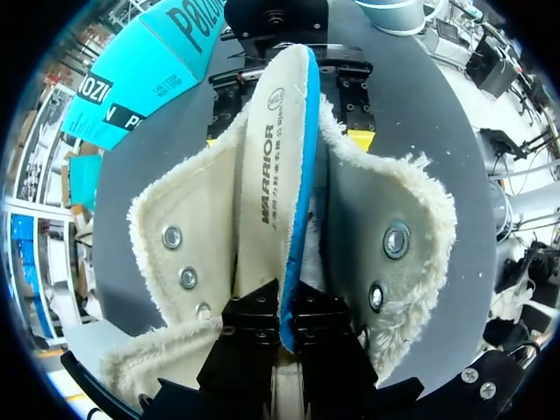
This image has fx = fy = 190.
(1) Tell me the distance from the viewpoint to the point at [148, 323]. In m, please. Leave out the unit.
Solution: 0.172
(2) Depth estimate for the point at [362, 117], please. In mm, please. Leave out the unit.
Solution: 111
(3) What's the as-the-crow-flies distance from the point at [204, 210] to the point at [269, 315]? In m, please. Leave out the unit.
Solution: 0.059
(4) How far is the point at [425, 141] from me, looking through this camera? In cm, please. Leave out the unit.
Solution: 12.8
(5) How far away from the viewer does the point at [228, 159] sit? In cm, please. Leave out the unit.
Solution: 10.3
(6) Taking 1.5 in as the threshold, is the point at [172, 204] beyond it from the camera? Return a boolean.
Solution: true
